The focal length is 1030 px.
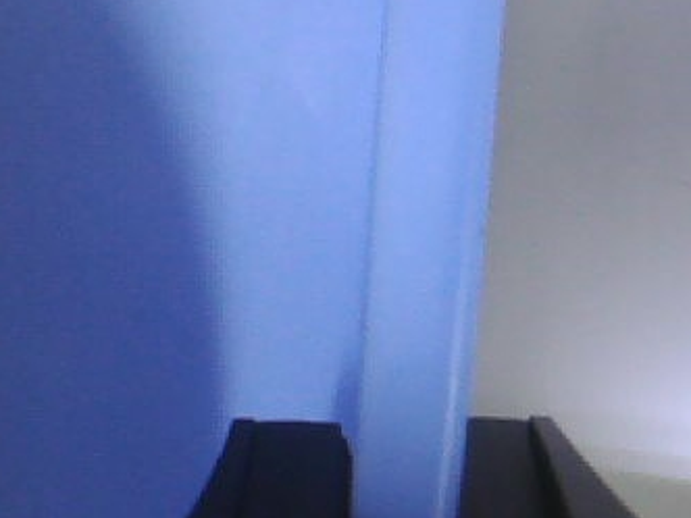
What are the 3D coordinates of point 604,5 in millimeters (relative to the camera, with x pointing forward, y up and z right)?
(1127, 282, 287)

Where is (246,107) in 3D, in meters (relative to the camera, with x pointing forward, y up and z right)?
(0.186, 0.028, -0.018)

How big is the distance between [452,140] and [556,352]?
3.650ft

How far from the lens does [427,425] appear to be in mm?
98

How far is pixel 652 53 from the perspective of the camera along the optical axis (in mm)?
1101

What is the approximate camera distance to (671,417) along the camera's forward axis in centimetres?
111.4

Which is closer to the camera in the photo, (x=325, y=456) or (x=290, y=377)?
(x=325, y=456)

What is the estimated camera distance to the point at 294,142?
18.3 cm

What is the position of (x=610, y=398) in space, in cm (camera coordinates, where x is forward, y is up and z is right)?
(115.1, -15.7, 29.7)

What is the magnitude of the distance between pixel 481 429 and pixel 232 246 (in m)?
0.094

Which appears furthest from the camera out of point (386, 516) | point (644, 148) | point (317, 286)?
point (644, 148)

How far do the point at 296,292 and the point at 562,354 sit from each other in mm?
1035

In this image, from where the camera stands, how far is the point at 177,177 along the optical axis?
0.195 meters

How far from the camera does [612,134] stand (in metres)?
1.135

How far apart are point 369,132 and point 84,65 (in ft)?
0.202

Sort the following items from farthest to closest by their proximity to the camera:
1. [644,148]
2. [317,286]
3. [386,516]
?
[644,148] → [317,286] → [386,516]

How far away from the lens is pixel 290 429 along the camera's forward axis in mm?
109

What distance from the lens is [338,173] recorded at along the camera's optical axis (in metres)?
0.179

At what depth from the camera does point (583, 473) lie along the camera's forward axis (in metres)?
0.101

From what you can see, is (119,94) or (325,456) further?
(119,94)

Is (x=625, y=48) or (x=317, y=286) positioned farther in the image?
(x=625, y=48)

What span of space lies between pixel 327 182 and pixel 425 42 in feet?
0.243

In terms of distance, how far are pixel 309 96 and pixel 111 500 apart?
0.082m
